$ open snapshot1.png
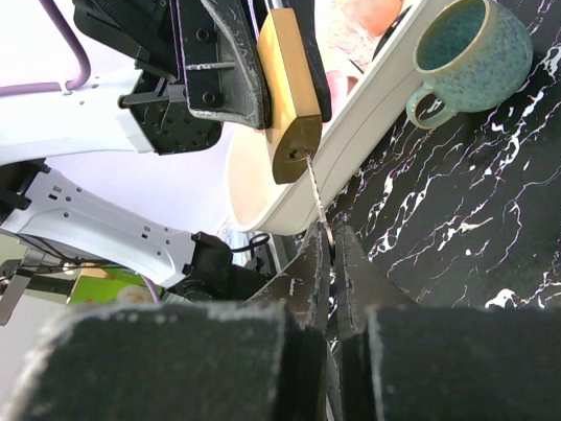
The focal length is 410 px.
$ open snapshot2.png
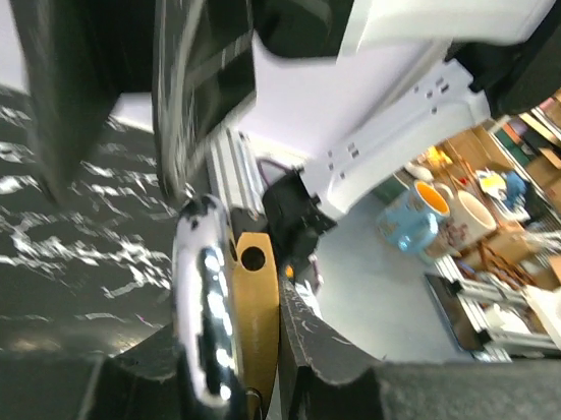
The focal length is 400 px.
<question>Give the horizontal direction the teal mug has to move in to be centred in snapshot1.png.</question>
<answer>Left</answer>
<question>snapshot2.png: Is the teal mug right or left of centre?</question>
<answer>Right</answer>
